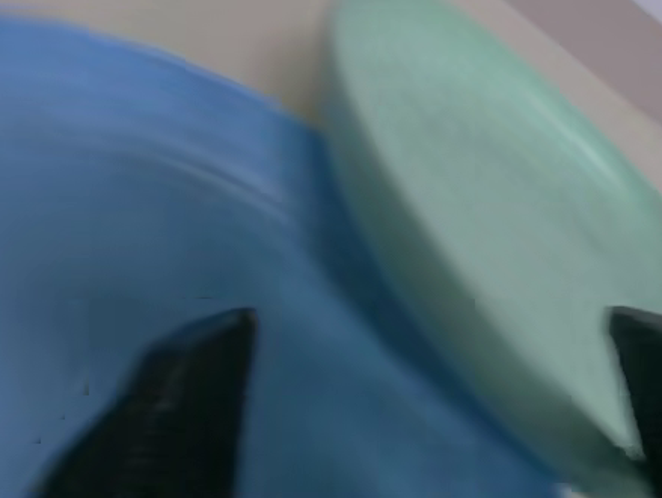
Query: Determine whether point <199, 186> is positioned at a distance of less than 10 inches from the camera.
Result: Yes.
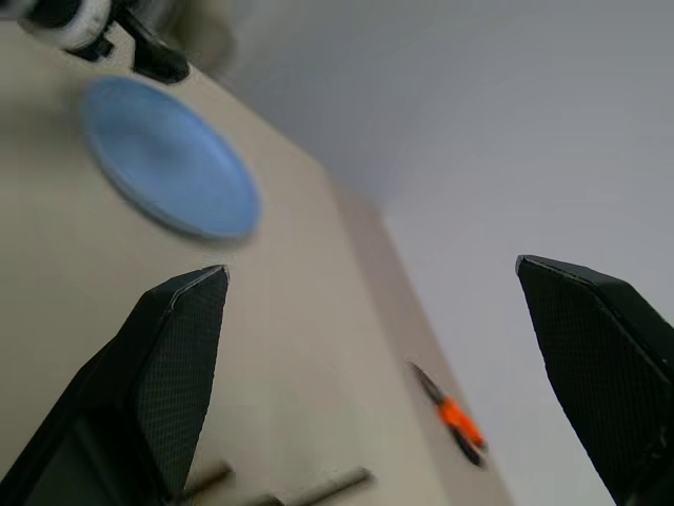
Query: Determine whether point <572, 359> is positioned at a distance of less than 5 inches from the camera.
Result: Yes.
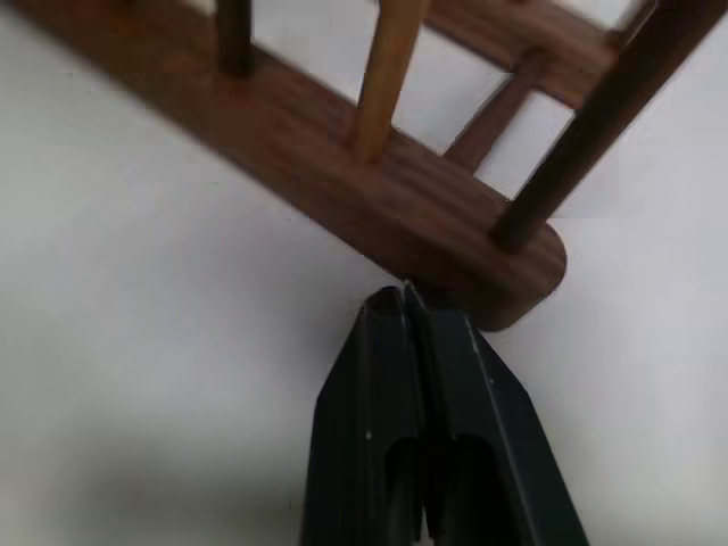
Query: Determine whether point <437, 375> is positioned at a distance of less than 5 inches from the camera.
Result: Yes.
